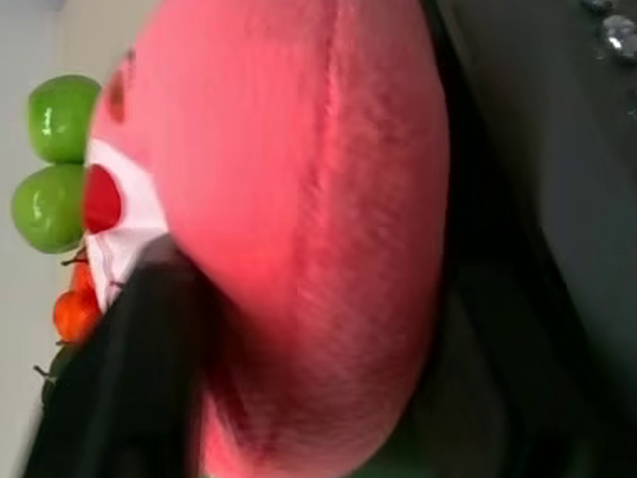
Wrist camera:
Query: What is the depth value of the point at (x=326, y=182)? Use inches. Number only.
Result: 2.7
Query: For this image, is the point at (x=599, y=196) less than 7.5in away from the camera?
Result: yes
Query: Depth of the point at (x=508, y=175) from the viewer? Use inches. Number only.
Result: 3.5
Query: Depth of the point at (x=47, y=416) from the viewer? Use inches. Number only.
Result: 2.6
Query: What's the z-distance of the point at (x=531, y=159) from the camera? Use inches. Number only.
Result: 3.4
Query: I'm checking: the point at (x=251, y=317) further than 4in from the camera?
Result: no
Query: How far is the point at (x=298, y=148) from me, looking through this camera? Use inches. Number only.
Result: 2.7
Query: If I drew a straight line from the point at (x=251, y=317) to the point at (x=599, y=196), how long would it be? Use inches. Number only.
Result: 1.7
